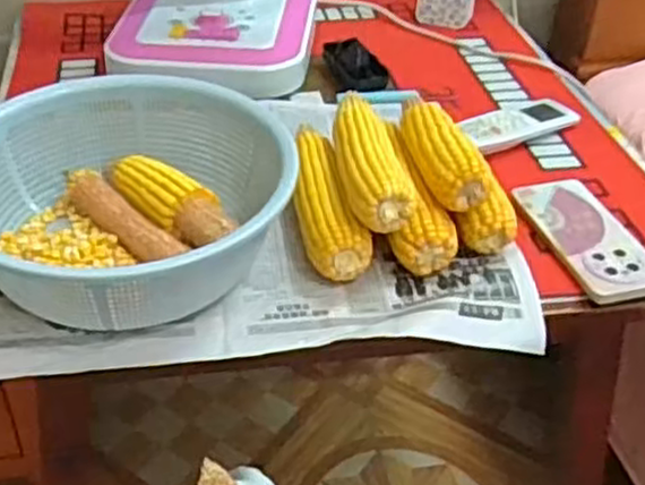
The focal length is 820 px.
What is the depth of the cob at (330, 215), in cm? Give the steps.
Opposite edges: (297, 131), (363, 273)
Physical size ≈ 14.4 cm
Size in the image = √((363 − 297)² + (273 − 131)²) = 157 px
Depth = focal length × physical size ÷ size in the image = 820 × 14.4 ÷ 157 = 75.2 cm
